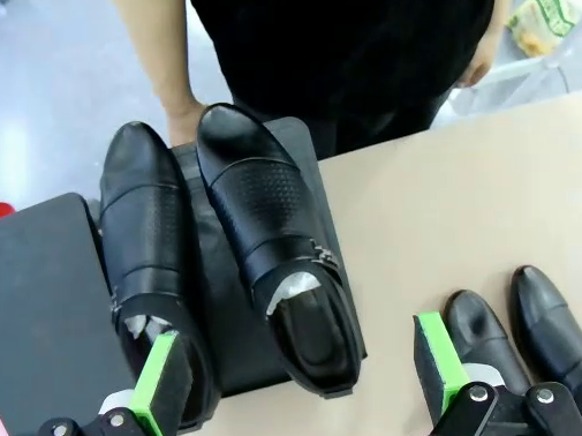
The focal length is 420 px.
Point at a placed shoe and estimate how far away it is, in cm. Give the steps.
Pixel: (262, 200)
Edge pixels: (223, 104), (340, 394)
Apparent size = √((340 − 223)² + (394 − 104)²) = 313 px
Physical size ≈ 26.8 cm
Depth = focal length × physical size / apparent size = 420 × 26.8 / 313 = 36.0 cm
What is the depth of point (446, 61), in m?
0.440
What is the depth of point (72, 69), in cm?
157.0
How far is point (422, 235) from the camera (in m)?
0.493
